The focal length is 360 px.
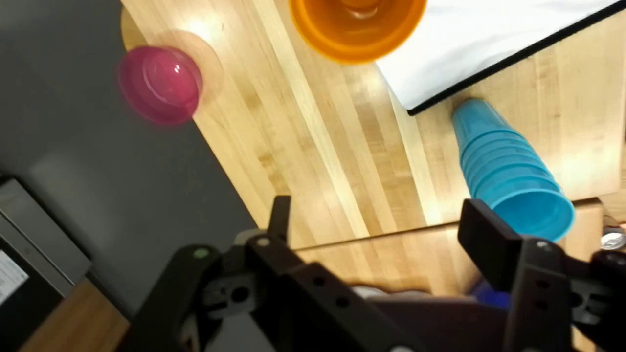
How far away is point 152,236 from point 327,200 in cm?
187.6

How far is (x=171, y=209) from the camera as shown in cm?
203.7

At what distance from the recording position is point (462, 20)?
44.1cm

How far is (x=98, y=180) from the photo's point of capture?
2002mm

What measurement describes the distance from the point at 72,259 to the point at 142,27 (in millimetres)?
2208

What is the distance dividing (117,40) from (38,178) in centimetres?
109.3

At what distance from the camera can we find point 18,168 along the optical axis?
204.7cm

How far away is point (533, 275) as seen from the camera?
0.096 metres

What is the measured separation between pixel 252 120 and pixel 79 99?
1.587m

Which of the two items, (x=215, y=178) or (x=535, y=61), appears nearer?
(x=535, y=61)

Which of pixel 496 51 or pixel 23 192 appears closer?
pixel 496 51

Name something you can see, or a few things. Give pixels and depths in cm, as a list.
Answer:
- magenta bowl (159, 86): 54.3 cm
- white cloth (450, 49): 46.2 cm

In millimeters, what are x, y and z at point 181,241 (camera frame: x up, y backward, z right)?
(-398, -2170, -798)

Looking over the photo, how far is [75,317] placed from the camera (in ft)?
6.816

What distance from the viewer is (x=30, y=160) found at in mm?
1996

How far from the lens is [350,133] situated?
55.2cm

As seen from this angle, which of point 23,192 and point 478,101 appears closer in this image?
point 478,101

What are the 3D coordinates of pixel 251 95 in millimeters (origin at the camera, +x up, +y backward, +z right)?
(122, -542, -94)
